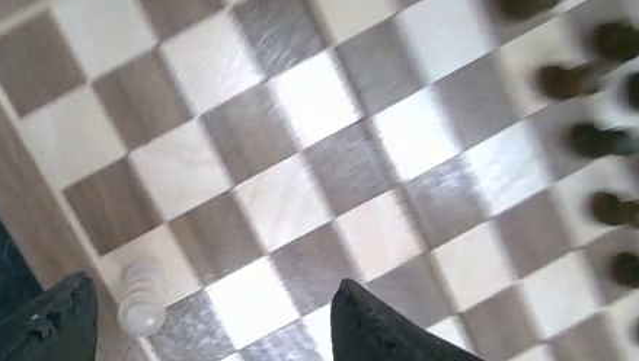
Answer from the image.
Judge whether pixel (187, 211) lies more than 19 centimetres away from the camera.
yes
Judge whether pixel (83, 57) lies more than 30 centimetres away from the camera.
no
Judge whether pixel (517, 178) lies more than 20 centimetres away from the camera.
yes
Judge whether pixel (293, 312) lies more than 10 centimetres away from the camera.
yes
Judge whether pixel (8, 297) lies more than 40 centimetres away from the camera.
no
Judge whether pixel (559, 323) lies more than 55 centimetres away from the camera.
no
